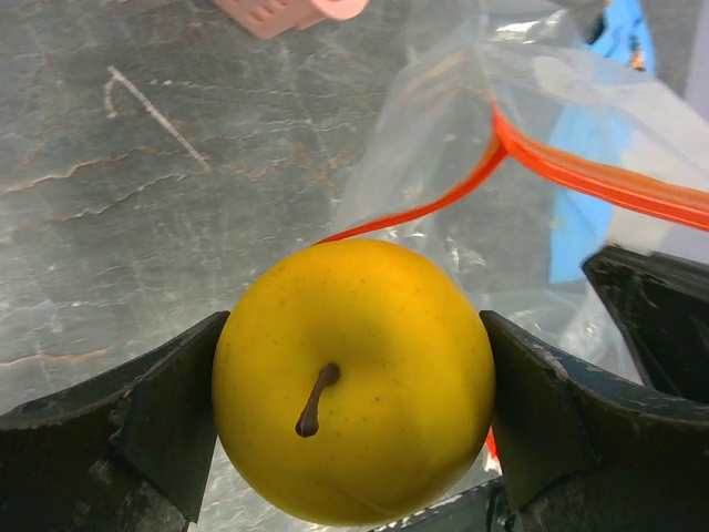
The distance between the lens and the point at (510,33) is 39.8 cm.
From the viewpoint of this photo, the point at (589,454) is 7.5 cm away.
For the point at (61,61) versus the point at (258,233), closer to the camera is the point at (61,61).
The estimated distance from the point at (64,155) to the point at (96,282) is 6.6 cm.
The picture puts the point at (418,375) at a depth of 9.8 cm.
